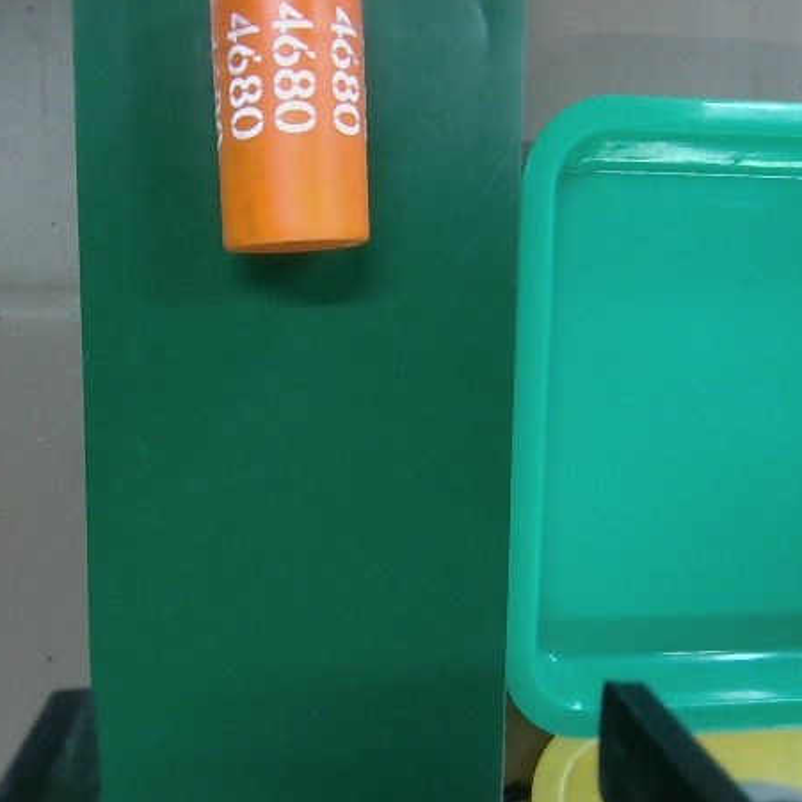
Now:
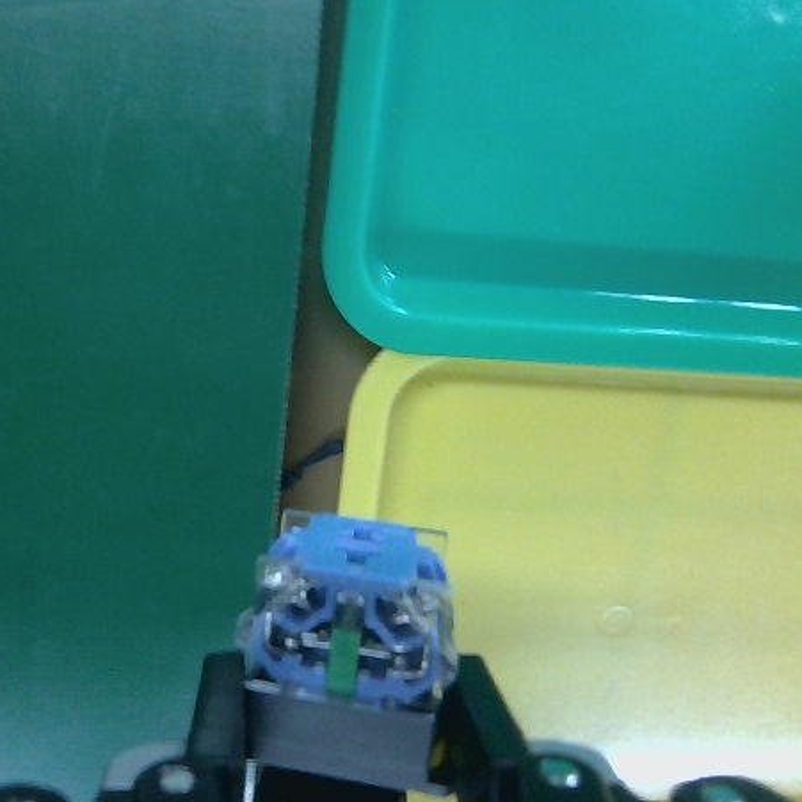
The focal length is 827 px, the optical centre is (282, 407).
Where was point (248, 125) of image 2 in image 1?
[462, 626]
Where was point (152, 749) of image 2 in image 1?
out of view
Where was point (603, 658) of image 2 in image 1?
out of view
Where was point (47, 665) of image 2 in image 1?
out of view
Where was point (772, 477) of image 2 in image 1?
out of view
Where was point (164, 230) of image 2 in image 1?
[403, 707]
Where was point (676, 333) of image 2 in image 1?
[795, 700]
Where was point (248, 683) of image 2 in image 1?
on the gripper
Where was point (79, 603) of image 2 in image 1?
out of view
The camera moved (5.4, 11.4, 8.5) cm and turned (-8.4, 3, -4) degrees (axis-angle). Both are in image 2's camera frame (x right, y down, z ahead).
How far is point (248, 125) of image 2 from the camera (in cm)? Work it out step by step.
Same point in image 1: (462, 626)
Lens distortion: small
Without the rotation = (462, 626) rotated by (8.4, -3, 4) degrees = (402, 509)
Disparity in y = 509 - 125 = 384 px
Pixels from centre = 509 - 407 = 102 px
Depth = (focal length * move down - pixels from centre * move ahead) / disparity = (827 * 11.4 - 102 * 8.5) / 384 = (9427.8 - 867) / 384 = 8560.8 / 384 = 22.3 cm
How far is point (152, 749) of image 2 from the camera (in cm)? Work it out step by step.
Same point in image 1: out of view, so can't triangulate
Estimated depth: about 12.1 cm
